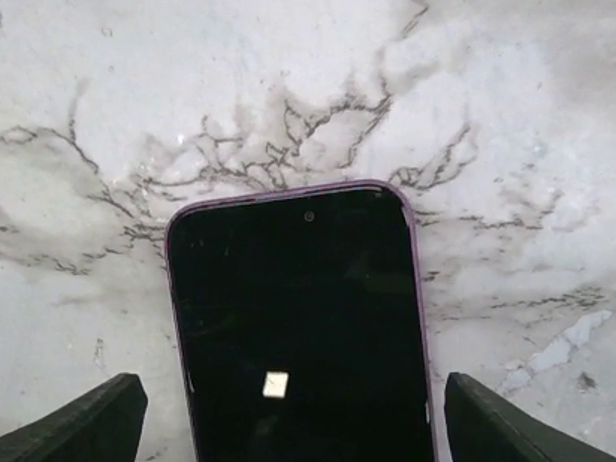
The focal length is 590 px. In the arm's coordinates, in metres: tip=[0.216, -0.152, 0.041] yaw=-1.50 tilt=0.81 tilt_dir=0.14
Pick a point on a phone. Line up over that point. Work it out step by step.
Phone: at (296, 305)
Where the gripper would land: (302, 374)
Gap right in the picture ≈ -0.001 m
Gap up in the picture ≈ 0.019 m
Picture right, in the arm's axes = (cos(yaw), sin(yaw)) = (cos(-1.50), sin(-1.50)) = (0.071, -0.997)
Picture up, in the arm's axes = (-sin(yaw), cos(yaw)) = (0.997, 0.071)
Move = gap right × picture right + gap up × picture up = -0.001 × (0.071, -0.997) + 0.019 × (0.997, 0.071) = (0.019, 0.002) m
New position = tip + move = (0.216, -0.152) + (0.019, 0.002) = (0.235, -0.150) m
Distance to move = √(0.019² + 0.002²) = 0.019 m
Lined up already (within 0.02 m)? 0.019 < 0.02, so yes
